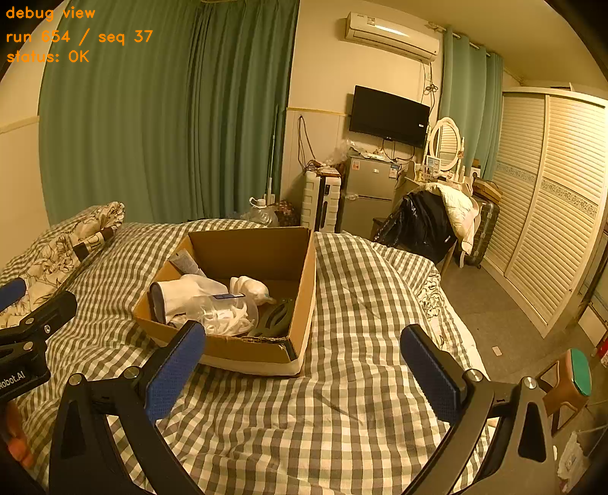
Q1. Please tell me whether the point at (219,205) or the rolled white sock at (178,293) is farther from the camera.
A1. point at (219,205)

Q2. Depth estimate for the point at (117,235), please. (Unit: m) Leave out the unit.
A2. 0.53

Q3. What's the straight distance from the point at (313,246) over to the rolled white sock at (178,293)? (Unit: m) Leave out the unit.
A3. 0.19

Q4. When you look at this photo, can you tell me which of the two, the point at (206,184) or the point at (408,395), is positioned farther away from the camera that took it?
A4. point at (206,184)

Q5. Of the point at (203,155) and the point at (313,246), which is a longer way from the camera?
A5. point at (203,155)

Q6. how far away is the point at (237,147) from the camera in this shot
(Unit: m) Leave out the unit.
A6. 1.91

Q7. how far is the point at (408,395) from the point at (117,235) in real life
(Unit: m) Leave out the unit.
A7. 0.77

